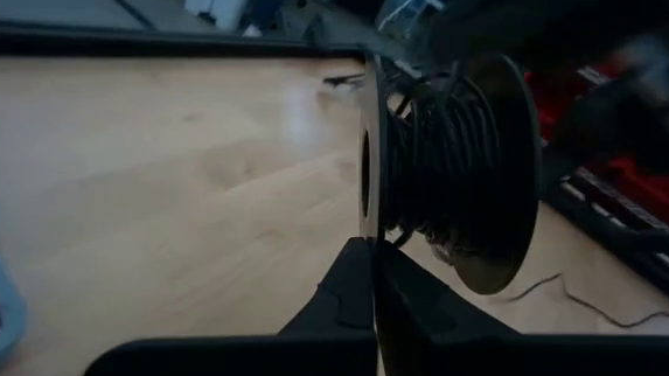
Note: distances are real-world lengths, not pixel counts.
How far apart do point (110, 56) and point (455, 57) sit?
0.299 meters

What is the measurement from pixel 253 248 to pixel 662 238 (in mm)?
561

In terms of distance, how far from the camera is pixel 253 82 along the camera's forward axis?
416mm

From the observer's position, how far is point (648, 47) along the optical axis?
0.515 feet

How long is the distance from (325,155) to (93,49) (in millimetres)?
213

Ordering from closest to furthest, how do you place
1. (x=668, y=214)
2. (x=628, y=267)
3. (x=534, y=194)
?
1. (x=534, y=194)
2. (x=628, y=267)
3. (x=668, y=214)

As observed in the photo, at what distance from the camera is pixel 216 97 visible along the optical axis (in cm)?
35.6

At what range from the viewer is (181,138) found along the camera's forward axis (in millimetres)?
287

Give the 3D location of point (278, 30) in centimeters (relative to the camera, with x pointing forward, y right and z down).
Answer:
(285.2, -42.0, -118.1)

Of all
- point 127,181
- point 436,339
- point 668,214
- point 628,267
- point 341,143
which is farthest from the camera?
point 668,214

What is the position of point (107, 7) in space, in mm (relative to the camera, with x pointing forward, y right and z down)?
(2079, -1242, -989)

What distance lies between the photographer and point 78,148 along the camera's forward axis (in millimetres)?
235

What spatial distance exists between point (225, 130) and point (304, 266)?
0.144 m

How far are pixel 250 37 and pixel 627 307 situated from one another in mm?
546

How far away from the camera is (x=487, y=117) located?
0.367ft

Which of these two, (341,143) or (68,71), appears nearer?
(68,71)

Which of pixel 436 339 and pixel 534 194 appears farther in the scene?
pixel 534 194

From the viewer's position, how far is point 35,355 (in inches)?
5.82

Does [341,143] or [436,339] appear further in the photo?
[341,143]

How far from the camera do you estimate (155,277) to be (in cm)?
19.5

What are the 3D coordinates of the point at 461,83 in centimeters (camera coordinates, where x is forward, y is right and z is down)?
(11.9, 4.0, -3.3)

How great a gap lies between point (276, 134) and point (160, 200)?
144 millimetres

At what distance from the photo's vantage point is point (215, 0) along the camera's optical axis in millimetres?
2524
